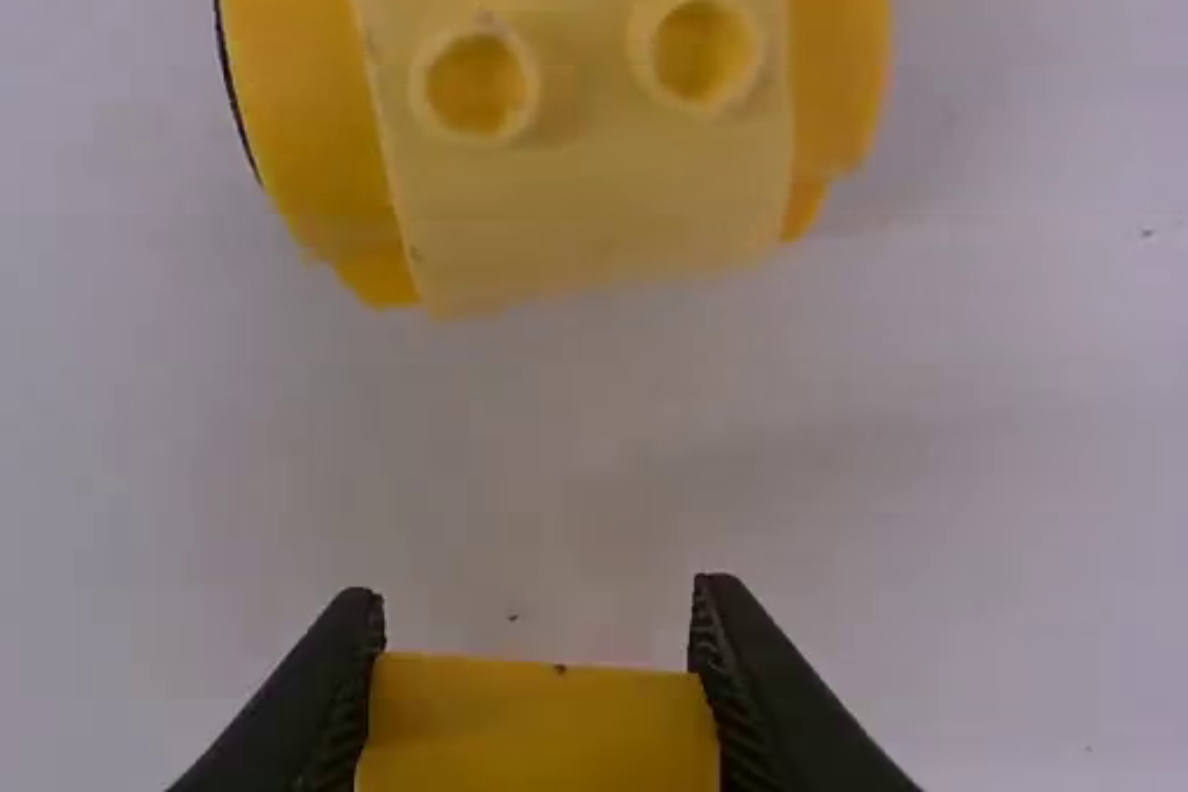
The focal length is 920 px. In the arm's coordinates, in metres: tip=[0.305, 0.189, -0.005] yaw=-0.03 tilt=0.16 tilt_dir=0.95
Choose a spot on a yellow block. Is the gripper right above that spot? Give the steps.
Yellow block: at (536, 760)
Where the gripper would land: (550, 634)
Error right in the picture ≈ -0.003 m
Error up in the picture ≈ -0.002 m
Picture right, in the arm's axes = (cos(yaw), sin(yaw)) = (cos(-0.03), sin(-0.03)) = (1.000, -0.030)
Picture up, in the arm's axes = (-sin(yaw), cos(yaw)) = (0.030, 1.000)
Move = error right · picture right + error up · picture up = -0.003 · (1.000, -0.030) + (-0.002) · (0.030, 1.000) = (-0.003, -0.002) m
Target = tip + move = (0.305, 0.189) + (-0.003, -0.002) = (0.302, 0.187) m
Length of the move = √((-0.003)² + (-0.002)²) = 0.004 m
Lined up (within 0.02 m)? 0.004 < 0.02, so yes
